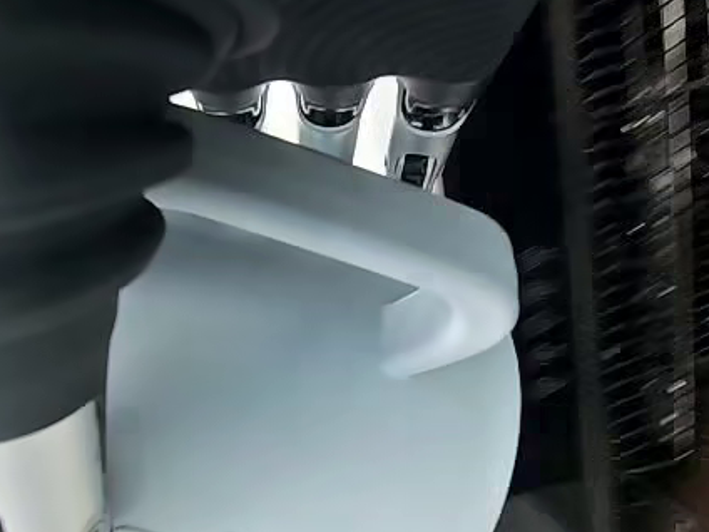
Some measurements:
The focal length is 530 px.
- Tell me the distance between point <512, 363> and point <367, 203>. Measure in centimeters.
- 6 cm
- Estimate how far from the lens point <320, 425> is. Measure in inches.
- 4 in
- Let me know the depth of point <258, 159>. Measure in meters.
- 0.07 m
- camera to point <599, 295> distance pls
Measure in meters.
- 0.41 m
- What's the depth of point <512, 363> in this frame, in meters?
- 0.12 m
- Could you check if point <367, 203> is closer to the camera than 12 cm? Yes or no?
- yes
